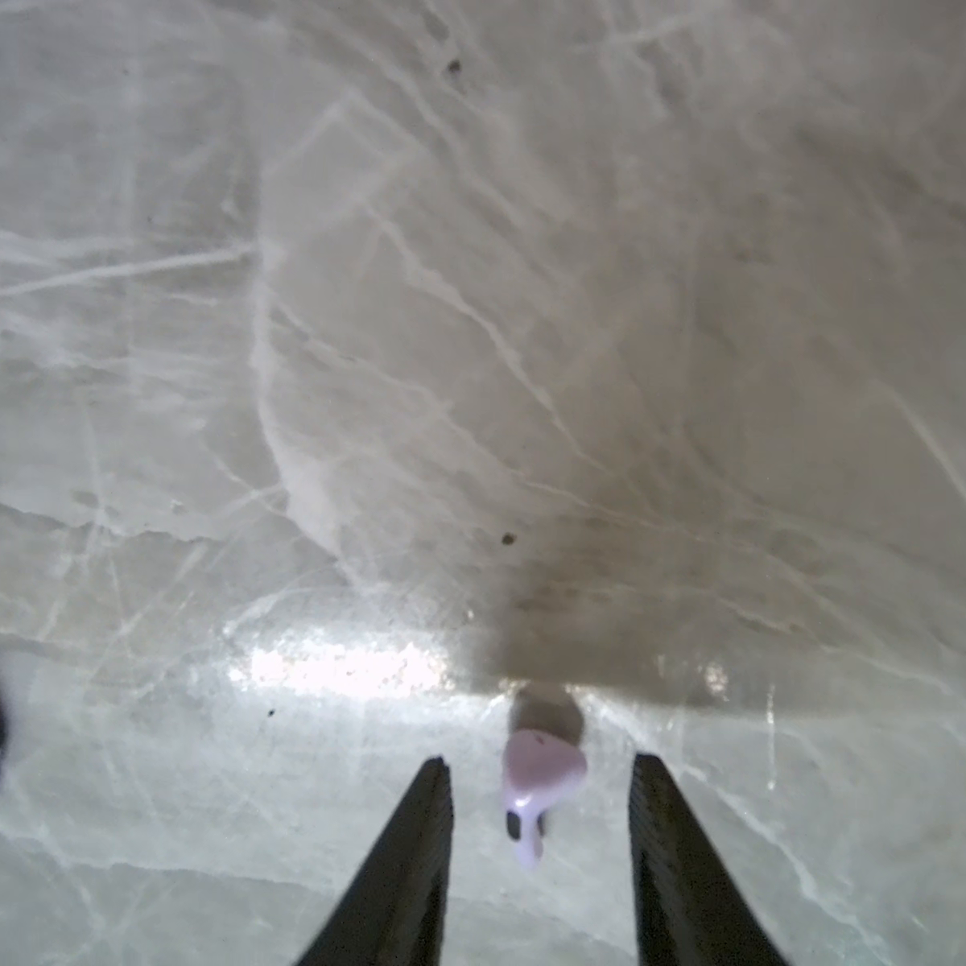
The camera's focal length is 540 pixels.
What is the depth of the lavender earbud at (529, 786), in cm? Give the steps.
Physical size ≈ 2.1 cm
Edge pixels: (507, 828), (557, 738)
Apparent size = sqrt((557 - 507)^2 + (828 - 738)^2) = 103 px
Distance = focal length * physical size / apparent size = 540 * 2.1 / 103 = 11.0 cm
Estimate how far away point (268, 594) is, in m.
0.109
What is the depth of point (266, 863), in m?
0.125
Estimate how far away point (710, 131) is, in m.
0.087
